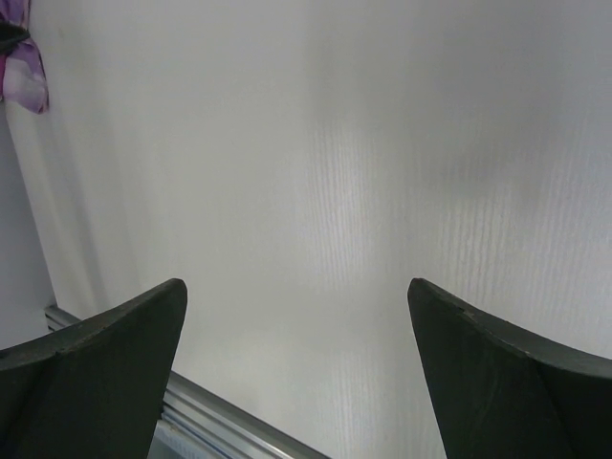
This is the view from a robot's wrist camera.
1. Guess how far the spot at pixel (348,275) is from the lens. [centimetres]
30.0
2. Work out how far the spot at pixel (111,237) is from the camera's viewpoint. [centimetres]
52.2
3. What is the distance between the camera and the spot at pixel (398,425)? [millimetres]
314
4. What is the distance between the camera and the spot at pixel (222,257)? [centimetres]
38.7
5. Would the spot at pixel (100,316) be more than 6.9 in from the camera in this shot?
Nope
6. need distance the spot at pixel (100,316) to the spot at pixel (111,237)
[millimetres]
474
